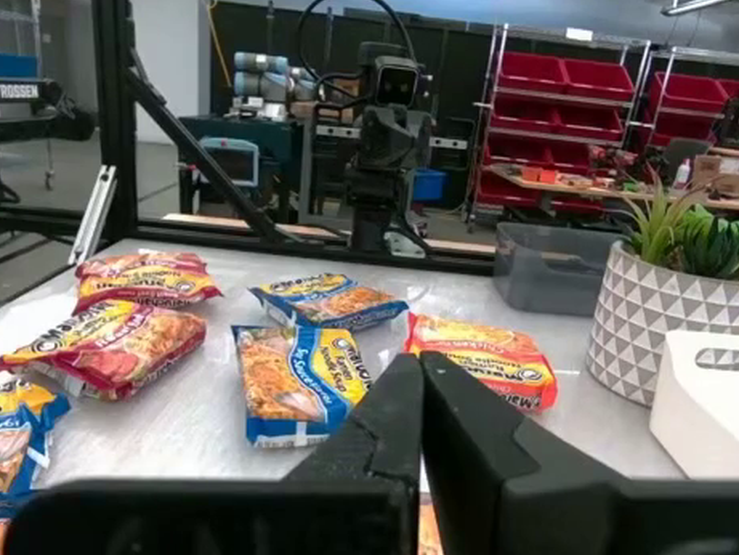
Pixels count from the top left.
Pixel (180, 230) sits 77.6 centimetres from the camera.
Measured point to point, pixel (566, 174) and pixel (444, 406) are 346.7 centimetres apart.
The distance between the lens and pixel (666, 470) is 37.5 centimetres.
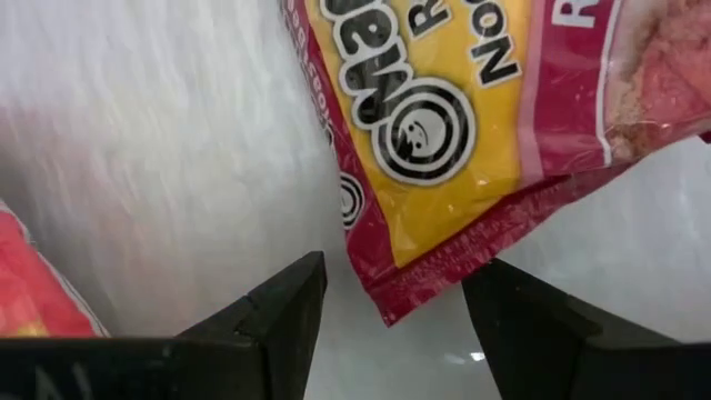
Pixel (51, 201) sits 9.9 centimetres from the camera.
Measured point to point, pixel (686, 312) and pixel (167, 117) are 15.9 centimetres apart.
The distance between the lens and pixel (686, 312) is 10.3 centimetres.
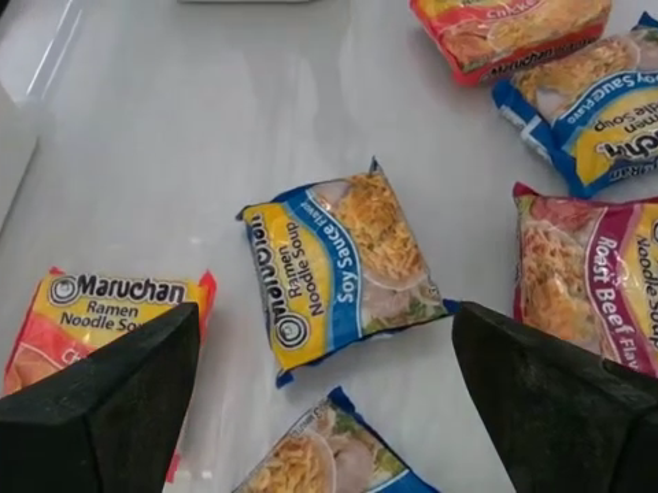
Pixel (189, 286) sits 28.1 centimetres from the camera.
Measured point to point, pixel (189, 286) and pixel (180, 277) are 4.4 centimetres apart.
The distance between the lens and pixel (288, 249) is 29.1 centimetres.
